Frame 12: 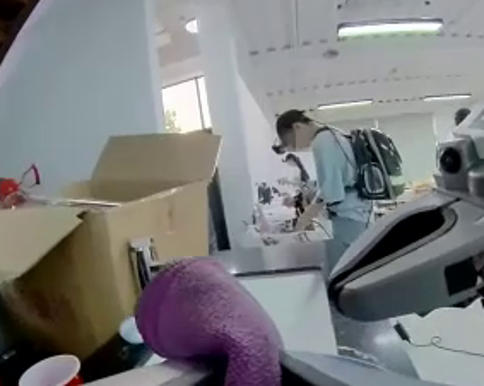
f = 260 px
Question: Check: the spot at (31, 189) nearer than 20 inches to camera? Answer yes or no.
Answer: no

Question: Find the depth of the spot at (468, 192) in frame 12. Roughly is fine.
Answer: That's 5 inches.

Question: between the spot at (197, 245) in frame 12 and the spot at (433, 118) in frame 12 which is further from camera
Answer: The spot at (433, 118) in frame 12 is further.

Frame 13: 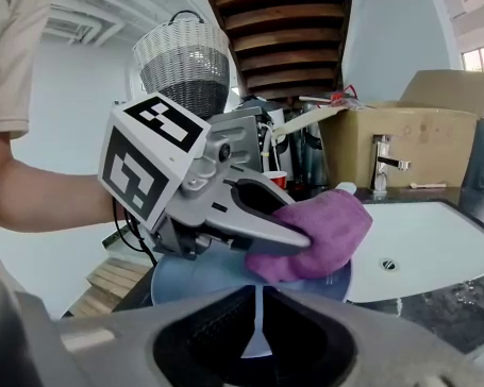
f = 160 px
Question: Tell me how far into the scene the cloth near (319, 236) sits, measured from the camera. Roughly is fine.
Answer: That's 5 inches.

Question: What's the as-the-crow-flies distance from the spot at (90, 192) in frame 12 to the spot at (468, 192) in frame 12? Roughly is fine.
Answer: Somewhere around 47 inches.

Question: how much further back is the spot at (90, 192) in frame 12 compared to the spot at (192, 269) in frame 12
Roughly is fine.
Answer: 36 inches, approximately.

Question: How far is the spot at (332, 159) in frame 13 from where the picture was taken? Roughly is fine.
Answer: Estimated at 24 inches.

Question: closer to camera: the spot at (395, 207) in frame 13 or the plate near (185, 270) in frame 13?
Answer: Pretty sure it's the plate near (185, 270) in frame 13.

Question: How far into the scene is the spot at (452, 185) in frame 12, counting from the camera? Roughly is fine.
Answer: I'd say 6 inches.

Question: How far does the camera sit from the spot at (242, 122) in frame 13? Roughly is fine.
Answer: Around 24 inches.

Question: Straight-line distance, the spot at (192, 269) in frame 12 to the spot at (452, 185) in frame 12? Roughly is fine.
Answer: approx 7 inches

